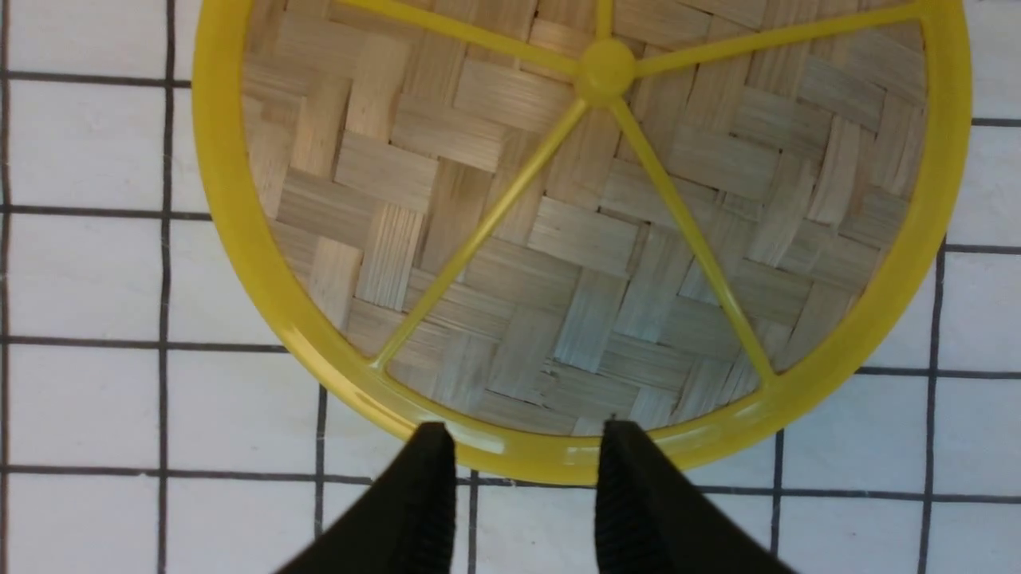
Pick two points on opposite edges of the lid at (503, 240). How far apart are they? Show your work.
Actual span ≈ 20.4 cm
Edge pixels: (224, 240), (939, 240)
Span in pixels = 939 - 224 = 715 px
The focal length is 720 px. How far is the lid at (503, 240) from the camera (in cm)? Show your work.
Depth = focal length · actual span / span in pixels = 720 · 20.4 / 715 = 20.5 cm
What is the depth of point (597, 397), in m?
0.203
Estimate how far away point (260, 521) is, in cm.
22.3
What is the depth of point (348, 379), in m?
0.201
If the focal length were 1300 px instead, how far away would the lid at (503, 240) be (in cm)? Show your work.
Depth = focal length · actual span / span in pixels = 1300 · 20.4 / 715 = 37.1 cm
